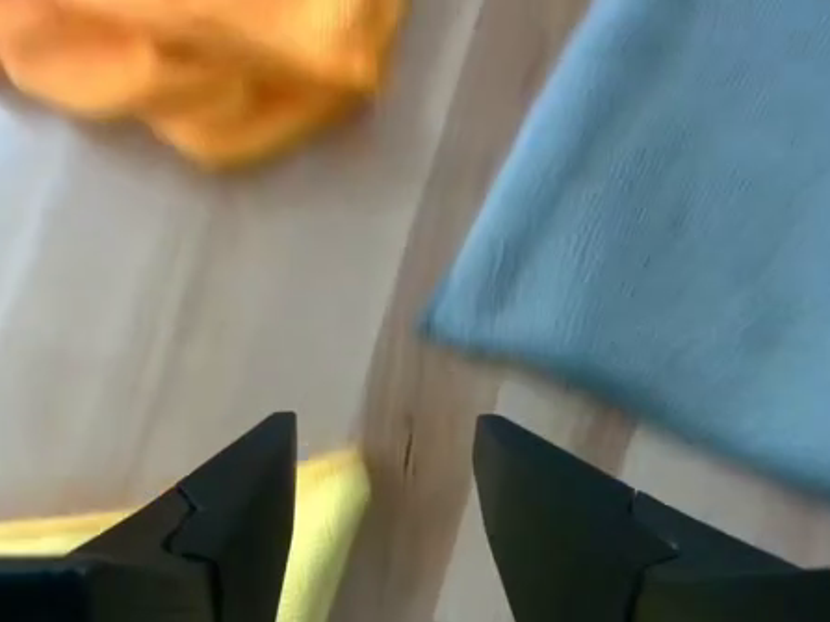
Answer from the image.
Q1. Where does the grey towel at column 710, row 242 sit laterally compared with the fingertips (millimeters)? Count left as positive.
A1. -114

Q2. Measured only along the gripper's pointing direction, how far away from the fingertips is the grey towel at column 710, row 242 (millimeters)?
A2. 105

